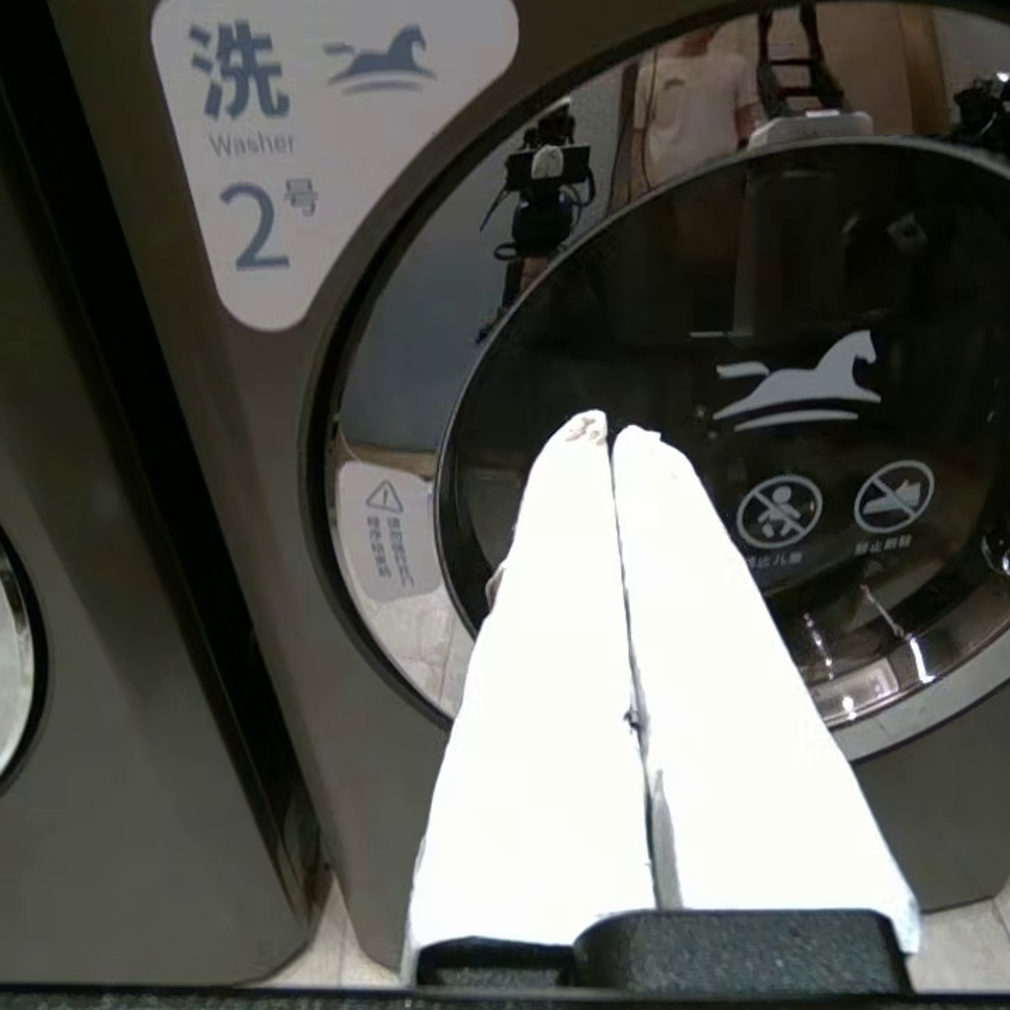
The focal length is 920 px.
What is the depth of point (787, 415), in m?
0.514
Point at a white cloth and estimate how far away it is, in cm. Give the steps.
Position in the image: (696, 89)
Edge pixels: (691, 55), (700, 164)
Apparent span = √((700 − 691)² + (164 − 55)²) = 109 px
Physical span ≈ 4.6 cm
Distance = focal length × physical span / apparent span = 920 × 4.6 / 109 = 38.8 cm
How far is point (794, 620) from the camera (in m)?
0.610
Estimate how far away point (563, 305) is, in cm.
45.7
